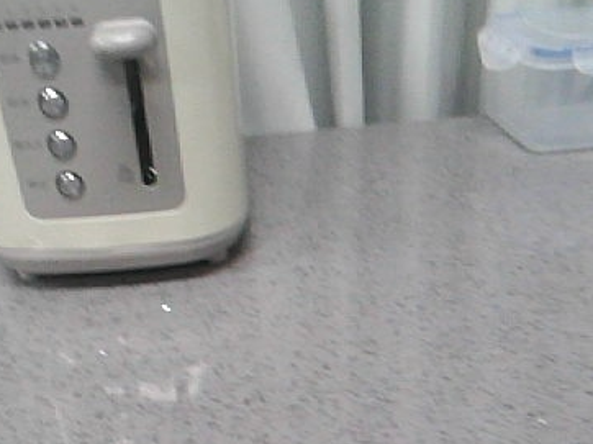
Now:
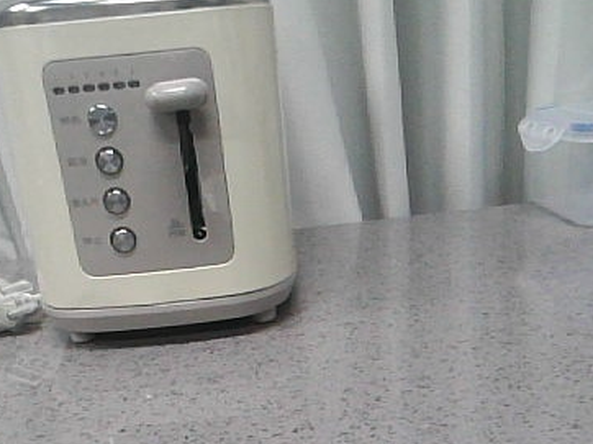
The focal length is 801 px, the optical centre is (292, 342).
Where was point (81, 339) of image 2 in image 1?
[29, 278]
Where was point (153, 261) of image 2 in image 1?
[101, 206]
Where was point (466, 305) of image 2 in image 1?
[414, 250]
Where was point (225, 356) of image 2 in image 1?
[176, 304]
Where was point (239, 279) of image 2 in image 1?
[190, 225]
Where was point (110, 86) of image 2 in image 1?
[51, 23]
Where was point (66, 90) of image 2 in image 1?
[3, 26]
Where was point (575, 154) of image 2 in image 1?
[532, 75]
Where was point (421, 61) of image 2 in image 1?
out of view
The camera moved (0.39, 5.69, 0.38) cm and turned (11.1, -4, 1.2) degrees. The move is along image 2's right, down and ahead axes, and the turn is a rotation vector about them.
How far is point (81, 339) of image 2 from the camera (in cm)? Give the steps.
In image 1: (29, 278)
Lens distortion: small
Without the rotation = (29, 278) rotated by (-11.1, 4, -1.2) degrees = (89, 438)
Disparity in y = 438 - 339 = 99 px
Pixels from centre = 438 - 342 = 96 px
Depth = (focal length * move down - pixels from centre * move ahead) / disparity = (801 * 5.69 - 96 * 0.38) / 99 = (4557.69 - 36.48) / 99 = 4521.21 / 99 = 45.7 cm
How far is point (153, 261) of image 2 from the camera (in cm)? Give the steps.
In image 1: (101, 206)
Lens distortion: small
Without the rotation = (101, 206) rotated by (-11.1, 4, -1.2) degrees = (160, 367)
Disparity in y = 367 - 261 = 106 px
Pixels from centre = 367 - 342 = 25 px
Depth = (focal length * move down - pixels from centre * move ahead) / disparity = (801 * 5.69 - 25 * 0.38) / 106 = (4557.69 - 9.5) / 106 = 4548.19 / 106 = 42.9 cm
